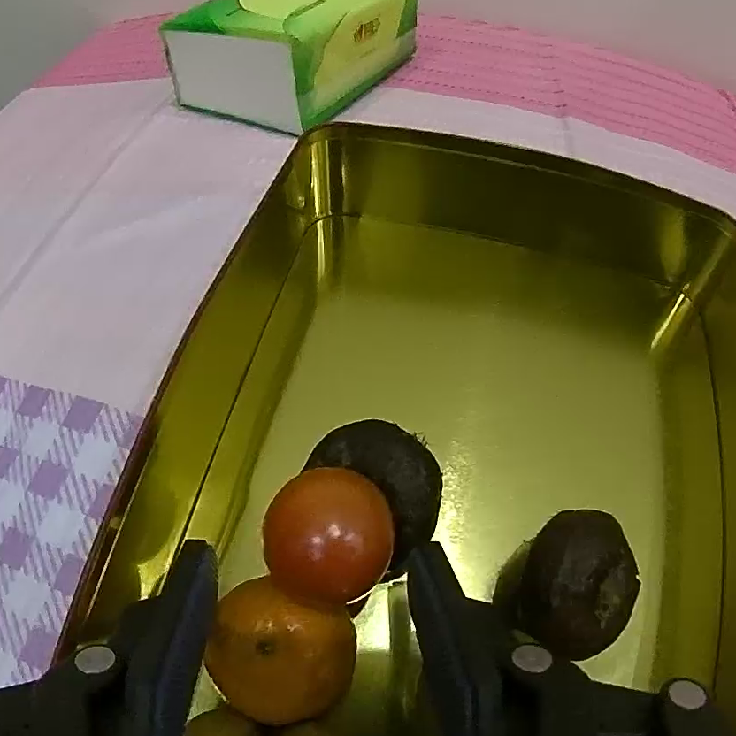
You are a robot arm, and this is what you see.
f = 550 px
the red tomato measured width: 1.1 inches
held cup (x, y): held cup not found
